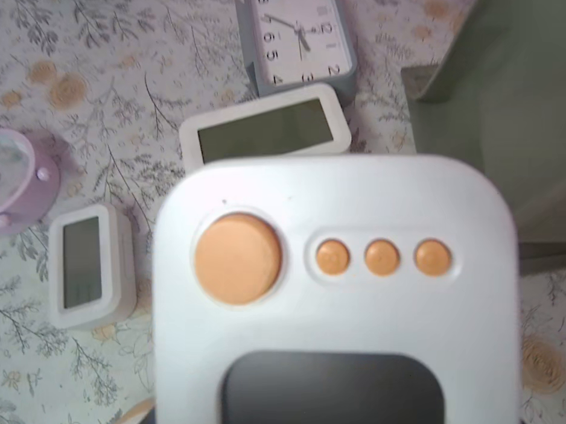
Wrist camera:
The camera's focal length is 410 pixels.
length estimate for the white alarm clock at [92, 253]: 3.6 in
distance from camera to the white alarm clock at [92, 253]: 12.6 in
